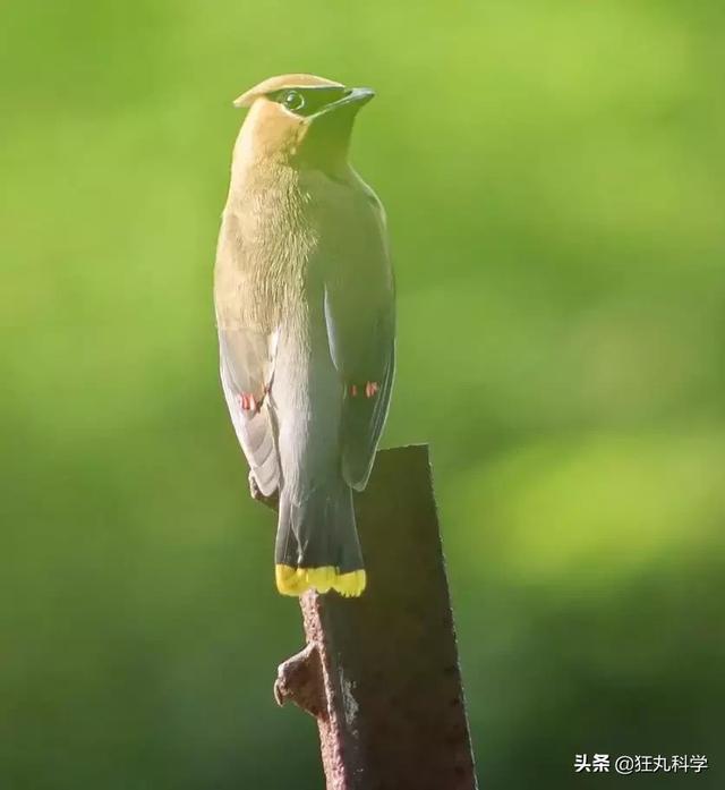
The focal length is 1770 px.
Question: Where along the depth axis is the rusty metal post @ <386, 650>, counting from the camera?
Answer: Maybe 47.0 cm.

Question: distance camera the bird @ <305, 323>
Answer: 50.2 cm, roughly.

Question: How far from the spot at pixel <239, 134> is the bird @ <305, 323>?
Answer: About 7.3 cm.

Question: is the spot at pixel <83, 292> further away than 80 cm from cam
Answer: No

